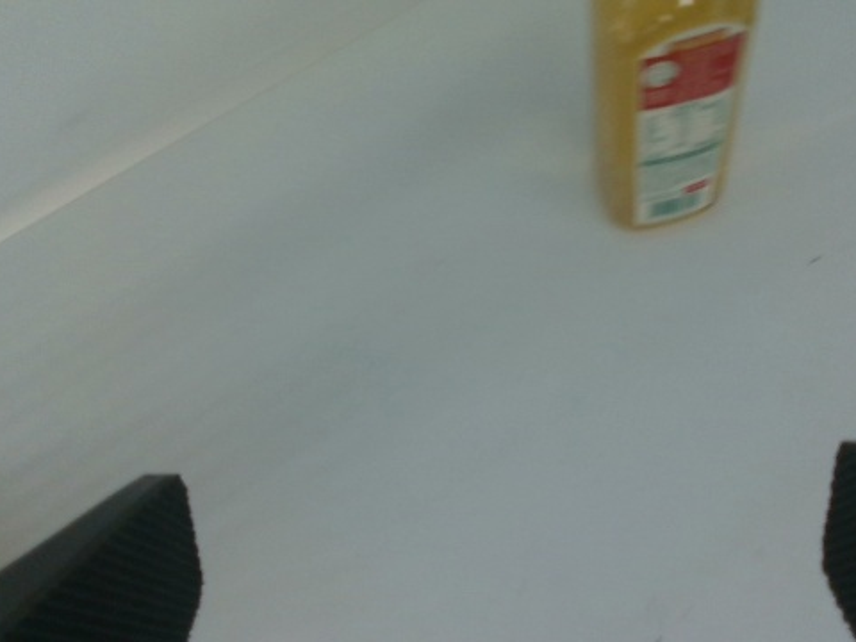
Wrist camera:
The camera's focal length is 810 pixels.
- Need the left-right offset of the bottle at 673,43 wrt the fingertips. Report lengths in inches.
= right 2.9
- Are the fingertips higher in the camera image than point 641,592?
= yes
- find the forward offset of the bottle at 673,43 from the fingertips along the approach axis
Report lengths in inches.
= 9.0
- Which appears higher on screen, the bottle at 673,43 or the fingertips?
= the bottle at 673,43
